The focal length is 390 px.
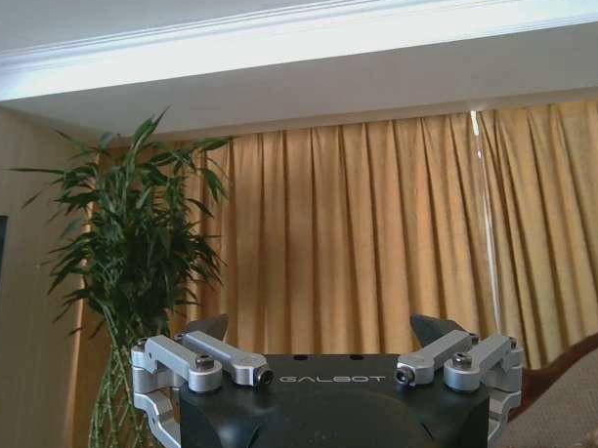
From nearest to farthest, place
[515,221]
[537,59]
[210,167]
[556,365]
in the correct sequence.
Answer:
[556,365] → [537,59] → [515,221] → [210,167]

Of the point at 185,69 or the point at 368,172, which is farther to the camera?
the point at 368,172

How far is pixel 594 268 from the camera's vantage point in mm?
2070

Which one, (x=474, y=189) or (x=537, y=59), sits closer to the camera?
(x=537, y=59)

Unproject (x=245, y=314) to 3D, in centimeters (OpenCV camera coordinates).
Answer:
(-31.9, 54.6, 229.9)

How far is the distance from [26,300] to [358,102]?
2093 millimetres

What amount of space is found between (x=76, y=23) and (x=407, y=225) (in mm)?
1969

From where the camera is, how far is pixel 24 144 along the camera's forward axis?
2.127m

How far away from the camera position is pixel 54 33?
184.4 cm

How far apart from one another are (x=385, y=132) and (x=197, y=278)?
4.862 ft

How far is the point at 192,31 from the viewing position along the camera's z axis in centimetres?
181.1

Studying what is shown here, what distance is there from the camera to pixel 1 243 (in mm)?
1687

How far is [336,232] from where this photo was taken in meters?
2.322

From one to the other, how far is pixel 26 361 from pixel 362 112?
2319 mm

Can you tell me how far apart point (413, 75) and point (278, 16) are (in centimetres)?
68.7

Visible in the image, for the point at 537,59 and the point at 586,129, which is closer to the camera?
the point at 537,59

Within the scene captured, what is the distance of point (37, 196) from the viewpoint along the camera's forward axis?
2176mm

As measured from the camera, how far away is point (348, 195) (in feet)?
7.775

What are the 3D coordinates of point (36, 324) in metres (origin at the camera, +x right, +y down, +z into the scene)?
(-1.455, 0.559, 2.112)

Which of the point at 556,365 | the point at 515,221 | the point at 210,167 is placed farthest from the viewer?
the point at 210,167

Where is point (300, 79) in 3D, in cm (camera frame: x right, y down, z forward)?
(0.7, -69.4, 186.2)

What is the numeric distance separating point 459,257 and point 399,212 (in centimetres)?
42.1

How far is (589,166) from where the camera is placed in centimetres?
219.7
